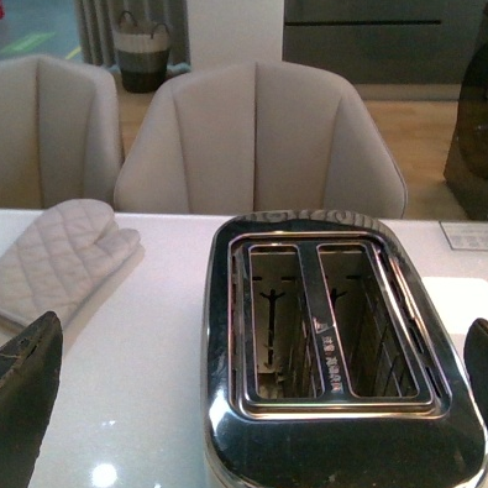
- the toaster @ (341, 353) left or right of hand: Right
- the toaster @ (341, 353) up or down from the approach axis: Down
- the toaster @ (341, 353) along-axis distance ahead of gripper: 14.0cm
